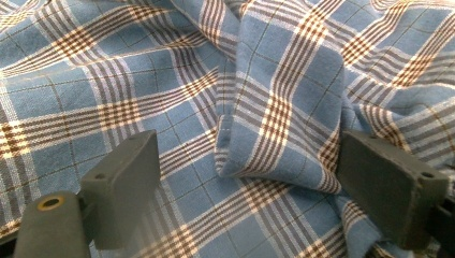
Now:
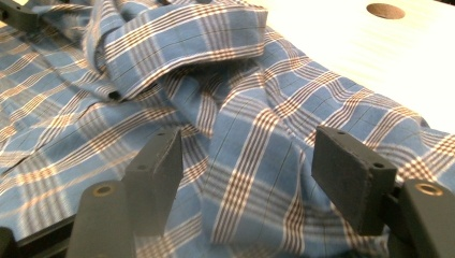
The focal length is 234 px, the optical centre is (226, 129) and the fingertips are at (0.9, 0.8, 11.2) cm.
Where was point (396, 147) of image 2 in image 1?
out of view
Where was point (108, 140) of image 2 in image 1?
[81, 46]
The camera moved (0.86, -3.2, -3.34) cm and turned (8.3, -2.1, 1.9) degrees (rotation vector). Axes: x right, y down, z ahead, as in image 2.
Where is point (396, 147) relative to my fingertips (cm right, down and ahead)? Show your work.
In image 1: out of view, so can't triangulate
Estimated depth ≈ 12.3 cm
Right of the camera = (x - centre x) × depth / focal length = (396 - 226) × 12.3 / 234 = 8.9 cm
Down from the camera = (y - centre y) × depth / focal length = (147 - 129) × 12.3 / 234 = 0.9 cm
From the fingertips = (right, down, depth) - fingertips = (8.9, 0.9, 12.3) - (0.9, 0.8, 11.2) = (8.0, 0.1, 1.1) cm
Between the fingers? no
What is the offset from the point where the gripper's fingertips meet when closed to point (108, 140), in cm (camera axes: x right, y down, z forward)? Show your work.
In image 1: (81, 46)
Lens distortion: small
Corrected for the turn = (81, 46) rotated by (-8.3, 2.1, -1.9) degrees = (96, 88)
Disparity in y = 88 - 140 = -52 px
Pixels from centre = 88 - 129 = -41 px
Depth = (focal length × move down - pixels from centre × move ahead) / disparity = (234 × (-3.2) - (-41) × (-3.34)) / (-52) = (-748.8 - 136.94) / (-52) = -885.74 / (-52) = 17.0 cm
Right of the camera = (x - centre x) × depth / focal length = (108 - 226) × 17.0 / 234 = -8.6 cm
Down from the camera = (y - centre y) × depth / focal length = (140 - 129) × 17.0 / 234 = 0.8 cm
From the fingertips = (right, down, depth) - fingertips = (-8.6, 0.8, 17.0) - (0.9, 0.8, 11.2) = (-9.5, 0.0, 5.8) cm
Between the fingers? no
